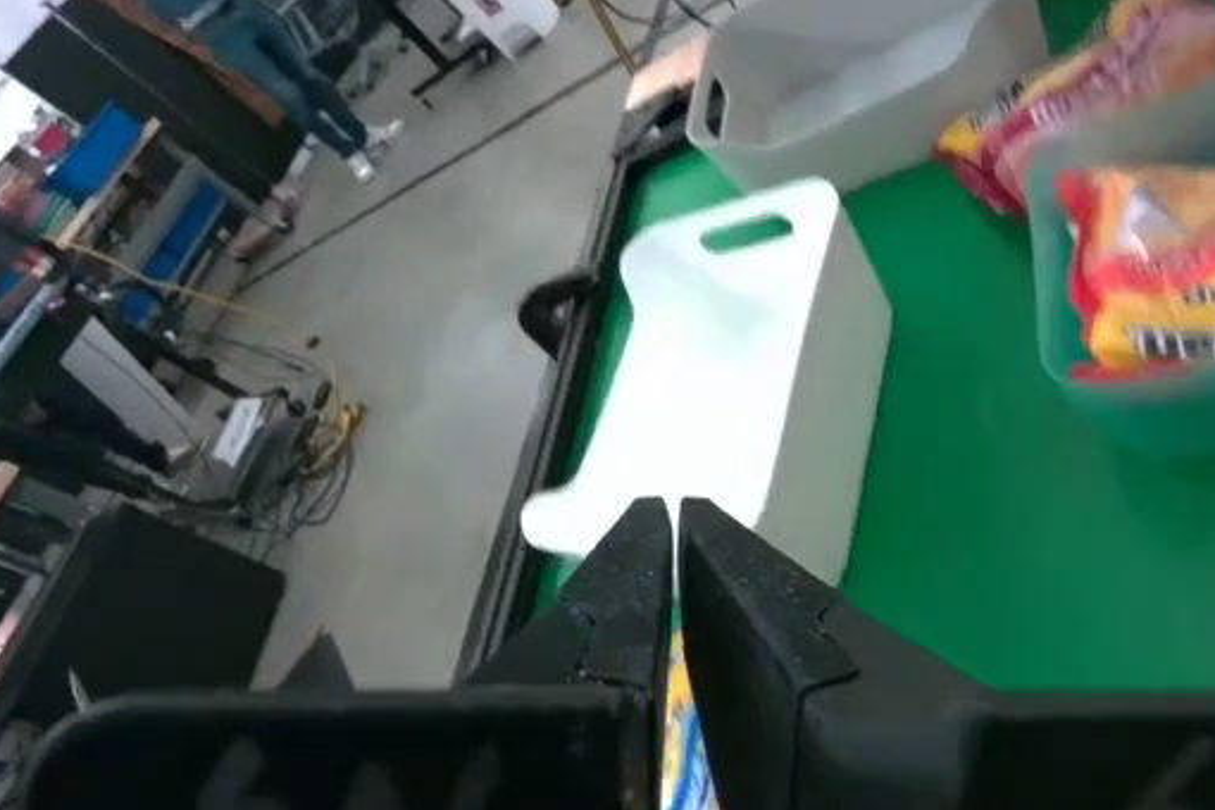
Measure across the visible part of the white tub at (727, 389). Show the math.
Real span ~ 14.2 cm
Edge pixels: (620, 354), (877, 403)
Apparent span = sqrt((877 - 620)**2 + (403 - 354)**2) = 262 px
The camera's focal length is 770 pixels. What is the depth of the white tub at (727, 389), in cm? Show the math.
Depth = focal length * real span / apparent span = 770 * 14.2 / 262 = 41.7 cm
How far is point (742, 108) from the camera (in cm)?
53.9
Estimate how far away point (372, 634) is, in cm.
214.8
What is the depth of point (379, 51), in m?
5.542
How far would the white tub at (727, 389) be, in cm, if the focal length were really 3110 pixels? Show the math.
Depth = focal length * real span / apparent span = 3110 * 14.2 / 262 = 168.6 cm
